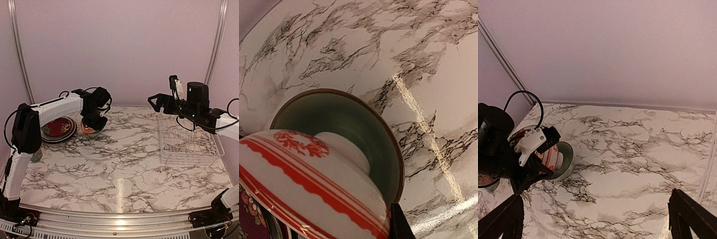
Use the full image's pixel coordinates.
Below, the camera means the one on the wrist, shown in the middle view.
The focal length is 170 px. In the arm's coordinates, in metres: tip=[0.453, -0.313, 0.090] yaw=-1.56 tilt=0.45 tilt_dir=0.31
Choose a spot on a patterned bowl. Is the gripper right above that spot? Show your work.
Patterned bowl: at (305, 184)
Going straight down, the gripper lands at: (388, 198)
Gap right in the image ~ -0.018 m
Gap up in the image ~ 0.035 m
Image right, in the arm's axes = (cos(yaw), sin(yaw)) = (cos(-1.56), sin(-1.56)) = (0.011, -1.000)
Image up, in the arm's axes = (-sin(yaw), cos(yaw)) = (1.000, 0.011)
Move = gap right * image right + gap up * image up = -0.018 * (0.011, -1.000) + 0.035 * (1.000, 0.011) = (0.035, 0.018) m
Goal = tip + move = (0.453, -0.313) + (0.035, 0.018) = (0.488, -0.295) m
Distance to move = sqrt(0.035**2 + 0.018**2) = 0.039 m
Lined up (within 0.02 m)? 0.039 >= 0.02, so no
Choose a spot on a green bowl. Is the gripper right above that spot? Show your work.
Green bowl: at (335, 119)
Going straight down, the gripper lands at: (388, 198)
Gap right in the image ~ -0.037 m
Gap up in the image ~ 0.056 m
Image right, in the arm's axes = (cos(yaw), sin(yaw)) = (cos(-1.56), sin(-1.56)) = (0.011, -1.000)
Image up, in the arm's axes = (-sin(yaw), cos(yaw)) = (1.000, 0.011)
Move = gap right * image right + gap up * image up = -0.037 * (0.011, -1.000) + 0.056 * (1.000, 0.011) = (0.056, 0.038) m
Goal = tip + move = (0.453, -0.313) + (0.056, 0.038) = (0.509, -0.275) m
Distance to move = sqrt(0.056**2 + 0.038**2) = 0.068 m
Lined up (within 0.02 m)? 0.068 >= 0.02, so no
